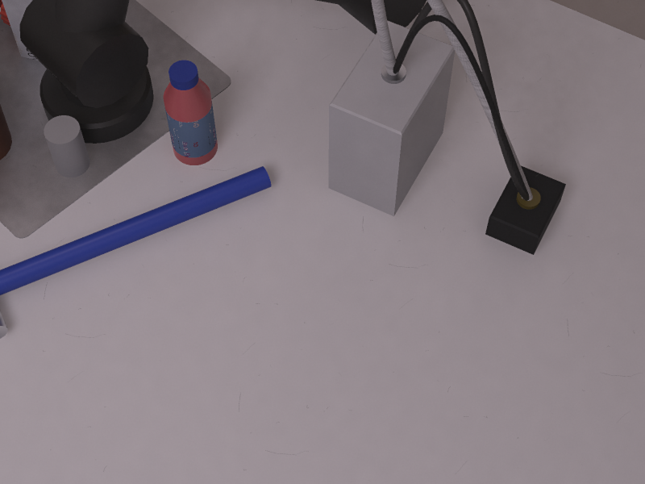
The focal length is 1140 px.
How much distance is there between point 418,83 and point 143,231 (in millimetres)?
331

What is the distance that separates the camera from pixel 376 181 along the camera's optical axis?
1.203 metres

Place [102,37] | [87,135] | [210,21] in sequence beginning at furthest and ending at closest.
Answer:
[210,21] → [87,135] → [102,37]

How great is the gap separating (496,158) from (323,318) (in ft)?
0.924

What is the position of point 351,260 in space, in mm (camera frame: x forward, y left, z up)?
(1214, -31, -19)

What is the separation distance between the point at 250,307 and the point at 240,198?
13.1 cm

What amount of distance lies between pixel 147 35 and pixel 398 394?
1.808 ft

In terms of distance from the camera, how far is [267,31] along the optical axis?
1382 mm

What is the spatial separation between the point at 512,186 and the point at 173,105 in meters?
0.371

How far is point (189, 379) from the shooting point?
1141 mm

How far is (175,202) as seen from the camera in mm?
1223

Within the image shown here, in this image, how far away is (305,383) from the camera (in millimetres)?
1139

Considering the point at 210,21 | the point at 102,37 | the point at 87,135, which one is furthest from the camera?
the point at 210,21

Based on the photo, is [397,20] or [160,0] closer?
[397,20]

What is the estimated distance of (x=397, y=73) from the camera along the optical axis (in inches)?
45.11

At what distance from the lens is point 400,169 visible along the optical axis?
1172mm

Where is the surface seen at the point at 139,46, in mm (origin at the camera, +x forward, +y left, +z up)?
(1221, 197, 210)

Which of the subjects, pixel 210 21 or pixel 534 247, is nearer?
pixel 534 247

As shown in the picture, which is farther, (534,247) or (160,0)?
(160,0)

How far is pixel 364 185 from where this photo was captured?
1221mm

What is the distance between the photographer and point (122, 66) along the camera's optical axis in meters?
1.224

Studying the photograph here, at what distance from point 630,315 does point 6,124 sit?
0.712m

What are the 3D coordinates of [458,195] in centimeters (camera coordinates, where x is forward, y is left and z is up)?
(125.7, -15.0, 5.1)
